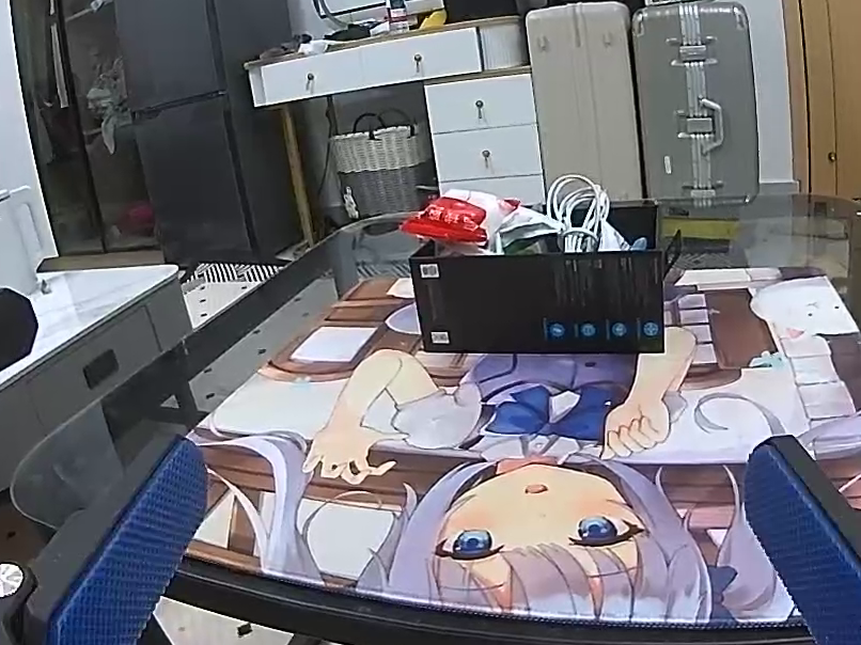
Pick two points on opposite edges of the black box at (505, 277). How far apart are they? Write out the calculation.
True size ≈ 18.0 cm
Edges: (411, 277), (669, 277)
Apparent size = 669 − 411 = 258 px
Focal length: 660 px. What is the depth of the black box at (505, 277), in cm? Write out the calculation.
Depth = focal length × true size / apparent size = 660 × 18.0 / 258 = 46.0 cm
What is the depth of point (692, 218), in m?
0.795
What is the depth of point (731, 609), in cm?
21.9
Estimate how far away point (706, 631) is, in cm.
21.4
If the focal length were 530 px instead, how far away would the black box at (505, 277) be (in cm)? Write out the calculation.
Depth = focal length × true size / apparent size = 530 × 18.0 / 258 = 37.0 cm
